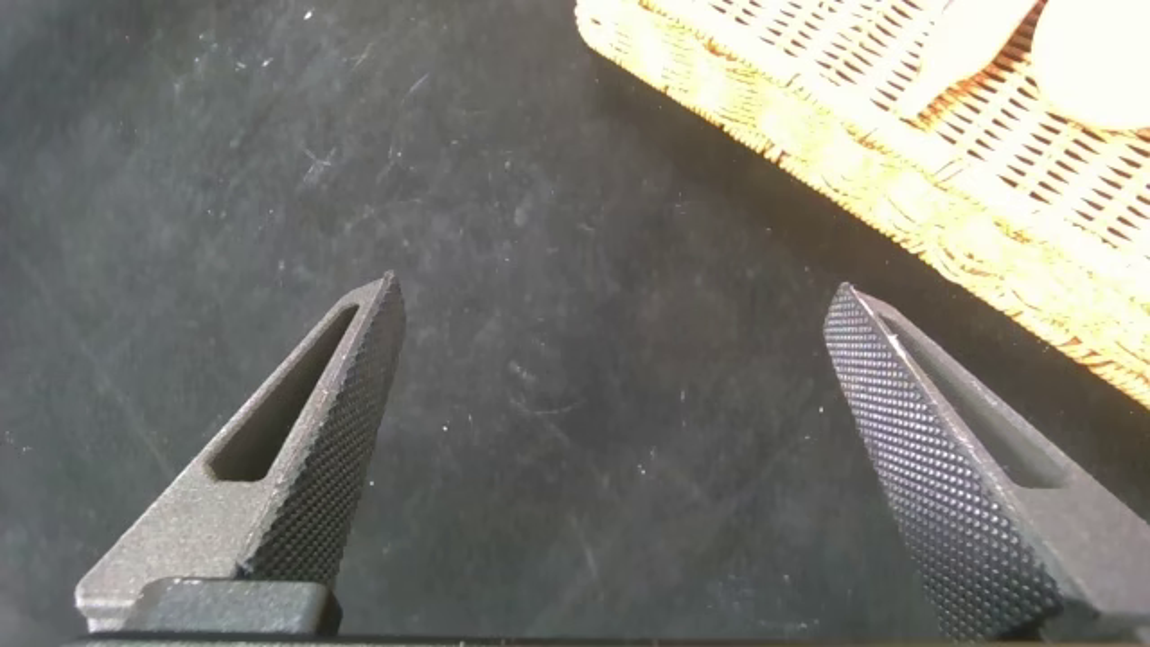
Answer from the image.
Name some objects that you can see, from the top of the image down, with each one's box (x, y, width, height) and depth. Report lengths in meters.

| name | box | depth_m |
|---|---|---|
| yellow wicker basket | [577, 0, 573, 408] | 0.166 |
| white round object | [1031, 0, 119, 129] | 0.208 |

